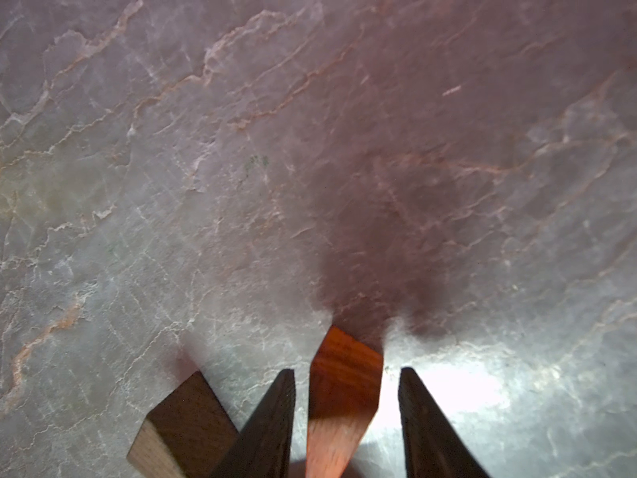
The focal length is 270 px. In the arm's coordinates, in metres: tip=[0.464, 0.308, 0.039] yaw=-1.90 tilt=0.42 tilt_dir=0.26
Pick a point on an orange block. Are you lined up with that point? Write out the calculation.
Orange block: pixel (346, 365)
Spot straight below the gripper: (346, 383)
Gap right in the image ≈ -0.002 m
Gap up in the image ≈ 0.003 m
Image right, in the arm's axes = (cos(yaw), sin(yaw)) = (cos(-1.90), sin(-1.90)) = (-0.323, -0.946)
Image up, in the arm's axes = (-sin(yaw), cos(yaw)) = (0.946, -0.323)
Move = gap right × image right + gap up × image up = -0.002 × (-0.323, -0.946) + 0.003 × (0.946, -0.323) = (0.003, 0.001) m
Goal = tip + move = (0.464, 0.308) + (0.003, 0.001) = (0.467, 0.309) m
Length of the move = √(0.003² + 0.001²) = 0.003 m
Lined up (within 0.02 m)? 0.003 < 0.02, so yes
